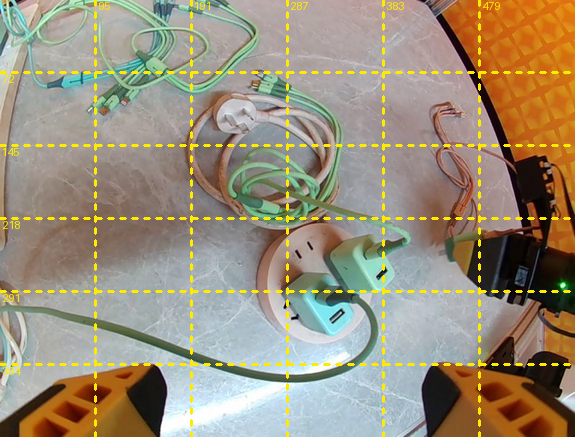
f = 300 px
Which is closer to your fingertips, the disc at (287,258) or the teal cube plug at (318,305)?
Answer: The teal cube plug.
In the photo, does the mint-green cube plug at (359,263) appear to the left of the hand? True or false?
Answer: False.
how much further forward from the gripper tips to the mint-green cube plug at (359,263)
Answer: About 11.7 centimetres.
